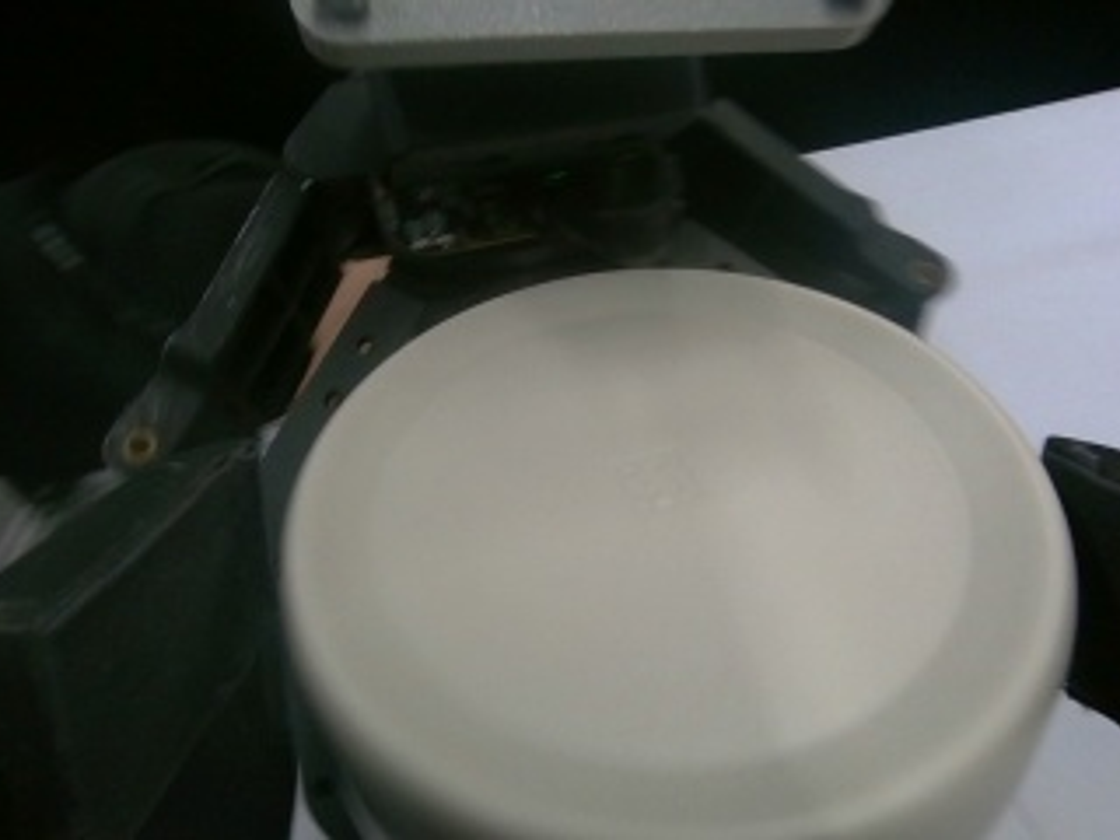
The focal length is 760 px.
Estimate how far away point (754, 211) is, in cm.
12.5
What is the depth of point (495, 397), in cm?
8.4
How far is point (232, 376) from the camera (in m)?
0.115
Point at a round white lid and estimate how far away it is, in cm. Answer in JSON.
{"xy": [680, 579], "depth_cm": 6.9}
